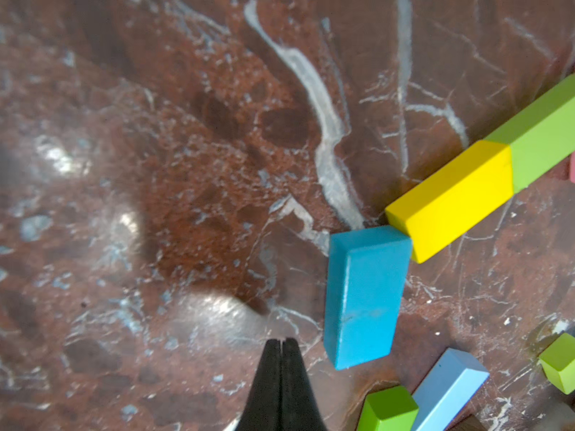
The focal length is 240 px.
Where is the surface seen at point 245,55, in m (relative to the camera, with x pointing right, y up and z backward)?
(-0.012, 0.043, -0.069)

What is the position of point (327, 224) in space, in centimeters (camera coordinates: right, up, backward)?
(1.6, -0.3, -9.9)

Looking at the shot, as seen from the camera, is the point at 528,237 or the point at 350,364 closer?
the point at 350,364

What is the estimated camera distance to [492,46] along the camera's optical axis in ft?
0.30

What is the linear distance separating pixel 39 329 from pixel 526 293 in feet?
0.86

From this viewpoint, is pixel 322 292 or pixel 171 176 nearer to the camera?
pixel 171 176

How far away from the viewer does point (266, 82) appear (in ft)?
0.24

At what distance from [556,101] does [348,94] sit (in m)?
0.09

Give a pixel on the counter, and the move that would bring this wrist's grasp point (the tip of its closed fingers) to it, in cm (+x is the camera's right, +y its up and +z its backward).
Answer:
(126, 187), offset (-4.7, 5.8, 2.3)

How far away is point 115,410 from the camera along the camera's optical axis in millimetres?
100

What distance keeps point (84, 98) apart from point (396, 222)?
109 millimetres

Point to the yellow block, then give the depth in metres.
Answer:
[453,198], 0.096 metres

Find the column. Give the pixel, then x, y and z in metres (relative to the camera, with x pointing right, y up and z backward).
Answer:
(553, 123), at (0.105, 0.034, -0.097)

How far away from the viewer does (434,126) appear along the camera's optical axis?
97mm

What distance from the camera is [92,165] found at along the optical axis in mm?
67

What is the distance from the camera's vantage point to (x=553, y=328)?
0.20 meters

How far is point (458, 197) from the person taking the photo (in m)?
0.10

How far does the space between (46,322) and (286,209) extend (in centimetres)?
8.9

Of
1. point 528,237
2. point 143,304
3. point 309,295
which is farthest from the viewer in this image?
point 528,237

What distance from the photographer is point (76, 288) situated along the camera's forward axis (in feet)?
0.26

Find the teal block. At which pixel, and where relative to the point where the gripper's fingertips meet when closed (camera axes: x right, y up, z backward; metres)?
(363, 295), offset (0.033, 0.020, -0.003)
